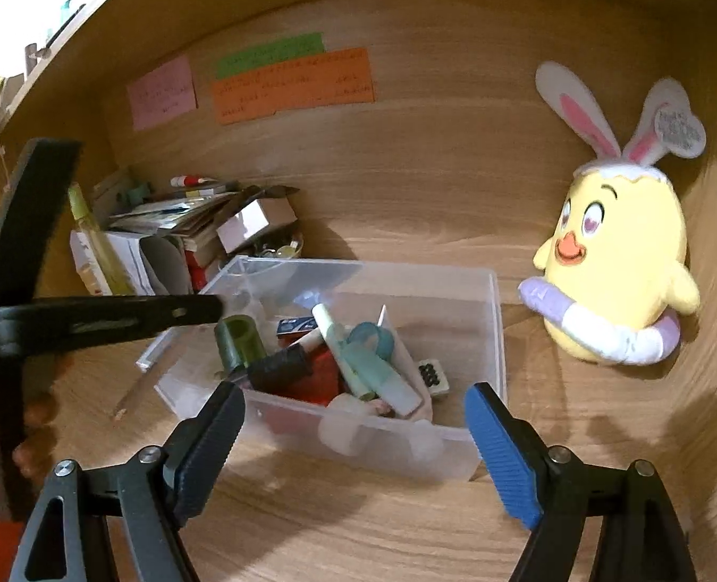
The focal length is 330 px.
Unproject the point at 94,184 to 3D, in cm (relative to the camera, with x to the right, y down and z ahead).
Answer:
(-44.9, -18.8, 40.4)

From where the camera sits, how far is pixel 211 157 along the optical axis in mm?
398

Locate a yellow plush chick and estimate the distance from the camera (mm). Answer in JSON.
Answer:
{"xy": [619, 280], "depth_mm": 184}

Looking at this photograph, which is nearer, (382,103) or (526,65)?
(526,65)

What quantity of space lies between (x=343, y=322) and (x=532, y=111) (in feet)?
0.983

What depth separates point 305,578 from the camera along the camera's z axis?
143 mm

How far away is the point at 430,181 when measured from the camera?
0.343 meters

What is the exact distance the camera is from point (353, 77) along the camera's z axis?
0.977 ft

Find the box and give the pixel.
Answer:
(486,322)

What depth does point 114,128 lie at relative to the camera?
1.307 feet

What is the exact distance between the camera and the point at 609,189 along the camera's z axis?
190 millimetres

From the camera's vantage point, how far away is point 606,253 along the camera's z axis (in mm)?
191

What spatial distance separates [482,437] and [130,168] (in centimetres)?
61.3

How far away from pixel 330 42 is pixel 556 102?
0.239 metres

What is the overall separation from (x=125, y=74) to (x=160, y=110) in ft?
0.381

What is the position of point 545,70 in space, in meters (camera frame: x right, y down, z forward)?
(0.178, -0.211, 0.222)

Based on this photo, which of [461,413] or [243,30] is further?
[243,30]

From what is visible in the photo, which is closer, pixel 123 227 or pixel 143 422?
pixel 143 422

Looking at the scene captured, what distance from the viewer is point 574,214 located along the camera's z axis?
22.7 centimetres
